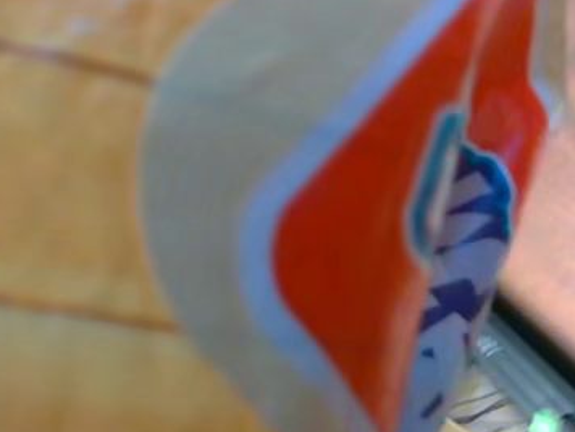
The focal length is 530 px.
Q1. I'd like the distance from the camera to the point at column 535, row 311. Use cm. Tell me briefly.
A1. Its depth is about 35.7 cm.

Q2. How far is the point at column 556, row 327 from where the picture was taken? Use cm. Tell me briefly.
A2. 34.4 cm.

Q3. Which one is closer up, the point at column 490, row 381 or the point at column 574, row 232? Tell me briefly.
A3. I'd say the point at column 574, row 232.

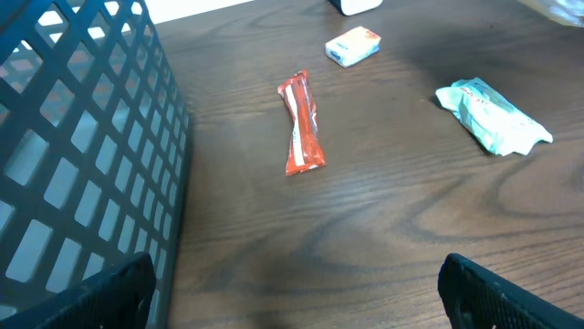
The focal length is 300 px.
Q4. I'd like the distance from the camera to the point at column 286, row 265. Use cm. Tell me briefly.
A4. Its depth is about 29.9 cm.

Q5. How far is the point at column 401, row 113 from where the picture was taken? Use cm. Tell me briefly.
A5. 39.6 cm.

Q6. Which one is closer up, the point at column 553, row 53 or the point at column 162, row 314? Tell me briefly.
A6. I'd say the point at column 162, row 314.

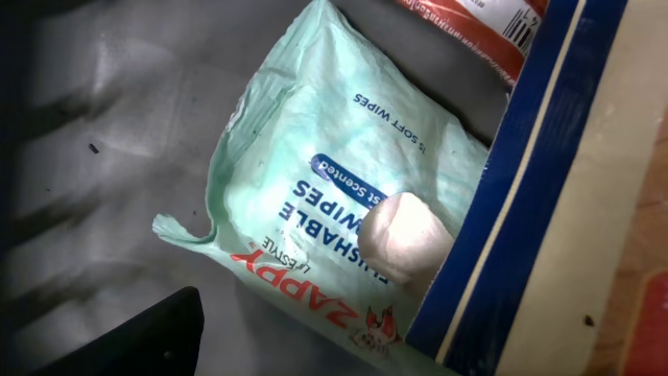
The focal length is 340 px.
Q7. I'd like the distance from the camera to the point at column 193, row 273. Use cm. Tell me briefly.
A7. Its depth is about 11.4 cm.

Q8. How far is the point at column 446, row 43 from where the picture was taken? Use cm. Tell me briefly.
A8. 10.5 cm.

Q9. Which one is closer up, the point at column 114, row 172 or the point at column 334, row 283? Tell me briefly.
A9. I'd say the point at column 334, row 283.

